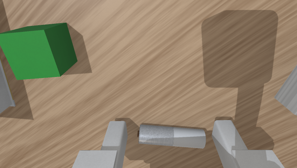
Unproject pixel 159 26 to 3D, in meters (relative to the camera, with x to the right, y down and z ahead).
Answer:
(0.006, -0.034, 0.105)

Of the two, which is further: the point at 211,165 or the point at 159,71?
the point at 211,165

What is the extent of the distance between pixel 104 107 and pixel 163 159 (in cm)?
7.4

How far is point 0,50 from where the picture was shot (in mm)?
113

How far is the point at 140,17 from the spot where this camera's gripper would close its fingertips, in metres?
0.08

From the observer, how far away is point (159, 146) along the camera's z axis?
0.15 meters

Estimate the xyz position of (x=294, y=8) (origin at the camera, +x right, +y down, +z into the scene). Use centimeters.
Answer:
(8.4, -4.3, 9.9)

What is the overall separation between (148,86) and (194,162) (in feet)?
0.29

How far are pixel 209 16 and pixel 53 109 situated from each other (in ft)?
0.42

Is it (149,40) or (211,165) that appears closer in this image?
(149,40)

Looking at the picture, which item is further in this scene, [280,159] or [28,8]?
[280,159]

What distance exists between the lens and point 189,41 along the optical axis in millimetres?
109

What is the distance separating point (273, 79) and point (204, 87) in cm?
4.7

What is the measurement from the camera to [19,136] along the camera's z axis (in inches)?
5.82

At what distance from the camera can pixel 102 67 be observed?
0.12 m

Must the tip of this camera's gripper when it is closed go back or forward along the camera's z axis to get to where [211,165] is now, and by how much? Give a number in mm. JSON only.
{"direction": "forward", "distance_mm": 28}

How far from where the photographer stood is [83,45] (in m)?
0.11

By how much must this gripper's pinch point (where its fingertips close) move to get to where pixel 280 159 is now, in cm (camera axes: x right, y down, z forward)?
(10.2, 3.4, 2.4)

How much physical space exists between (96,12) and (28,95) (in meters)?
0.08

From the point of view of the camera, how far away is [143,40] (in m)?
0.11

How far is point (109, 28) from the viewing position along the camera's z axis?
0.11 metres

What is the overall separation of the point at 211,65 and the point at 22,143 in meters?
0.17

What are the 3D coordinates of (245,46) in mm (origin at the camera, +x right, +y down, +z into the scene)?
(61, -24, 110)

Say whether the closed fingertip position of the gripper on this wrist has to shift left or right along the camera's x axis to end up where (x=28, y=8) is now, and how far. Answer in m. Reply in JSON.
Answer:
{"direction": "left", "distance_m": 0.086}

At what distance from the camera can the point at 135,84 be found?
12.3 cm
